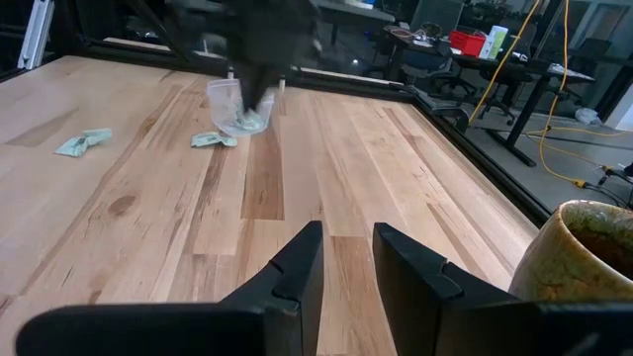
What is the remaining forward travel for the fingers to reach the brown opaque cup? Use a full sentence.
Projected onto the approach axis, the distance from the fingertips to the brown opaque cup comes to 2.2 inches.
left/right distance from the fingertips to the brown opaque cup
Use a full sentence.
The left-right offset of the brown opaque cup with respect to the end effector is 5.2 inches right.
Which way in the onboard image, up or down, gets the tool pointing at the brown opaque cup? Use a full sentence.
Pointing the TCP at the brown opaque cup means moving it in the image down.
